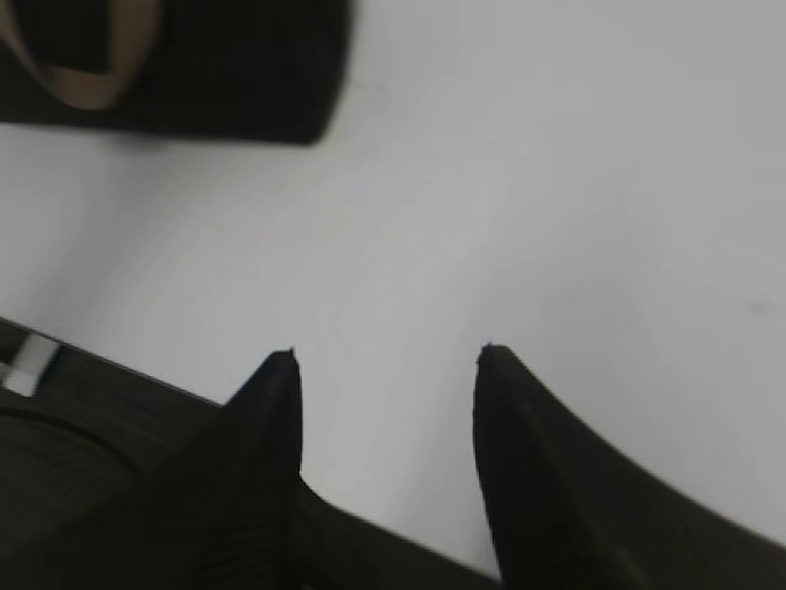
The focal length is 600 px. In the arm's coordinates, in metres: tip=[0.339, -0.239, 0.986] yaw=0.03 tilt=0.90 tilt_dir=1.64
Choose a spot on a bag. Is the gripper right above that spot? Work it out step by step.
Bag: at (222, 74)
Spot straight below the gripper: (405, 508)
Gap right in the picture ≈ -0.097 m
Gap up in the picture ≈ 0.230 m
Picture right, in the arm's axes = (cos(yaw), sin(yaw)) = (cos(0.03), sin(0.03)) = (1.000, 0.030)
Picture up, in the arm's axes = (-sin(yaw), cos(yaw)) = (-0.030, 1.000)
Move = gap right * picture right + gap up * picture up = -0.097 * (1.000, 0.030) + 0.230 * (-0.030, 1.000) = (-0.104, 0.227) m
Goal = tip + move = (0.339, -0.239) + (-0.104, 0.227) = (0.235, -0.012) m
Length of the move = sqrt((-0.104)^2 + 0.227^2) = 0.250 m
Lined up (within 0.02 m)? 0.250 >= 0.02, so no
